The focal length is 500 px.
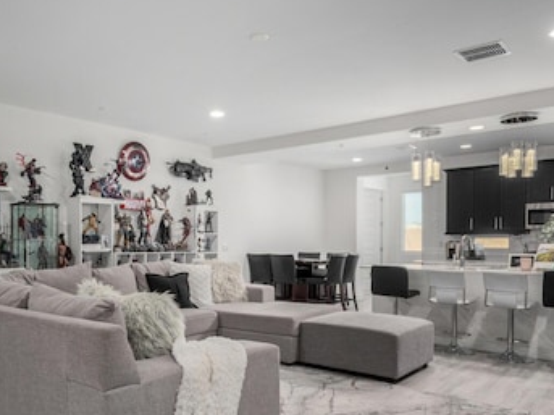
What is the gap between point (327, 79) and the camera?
15.9ft

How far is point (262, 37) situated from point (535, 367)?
3.93m

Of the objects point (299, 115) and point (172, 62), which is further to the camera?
point (299, 115)

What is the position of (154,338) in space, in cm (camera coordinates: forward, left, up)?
(209, 53, -57)

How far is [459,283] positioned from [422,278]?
64 centimetres

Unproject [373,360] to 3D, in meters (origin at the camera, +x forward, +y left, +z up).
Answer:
(4.23, -0.78, -1.27)

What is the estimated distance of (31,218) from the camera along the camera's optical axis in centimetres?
531

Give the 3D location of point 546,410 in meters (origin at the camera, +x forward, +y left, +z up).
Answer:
(3.73, -1.85, -1.43)

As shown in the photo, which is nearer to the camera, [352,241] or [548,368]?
[548,368]

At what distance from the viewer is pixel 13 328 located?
2041 millimetres

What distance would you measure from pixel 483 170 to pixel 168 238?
5182 millimetres

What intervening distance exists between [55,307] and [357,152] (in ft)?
22.7

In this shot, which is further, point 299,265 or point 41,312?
point 299,265

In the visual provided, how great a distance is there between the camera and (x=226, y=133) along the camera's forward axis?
7.07 metres

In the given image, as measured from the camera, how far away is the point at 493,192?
8590 millimetres

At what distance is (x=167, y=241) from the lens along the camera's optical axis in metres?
6.97

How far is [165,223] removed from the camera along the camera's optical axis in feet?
22.9

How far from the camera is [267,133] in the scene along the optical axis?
7.22 meters

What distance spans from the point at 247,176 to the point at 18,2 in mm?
5913

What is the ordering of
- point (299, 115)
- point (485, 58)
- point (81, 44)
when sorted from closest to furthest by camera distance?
point (81, 44), point (485, 58), point (299, 115)

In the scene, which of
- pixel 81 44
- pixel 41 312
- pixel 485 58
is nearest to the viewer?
pixel 41 312

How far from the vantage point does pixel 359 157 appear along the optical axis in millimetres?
9171

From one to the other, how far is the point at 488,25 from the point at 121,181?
4.57 m
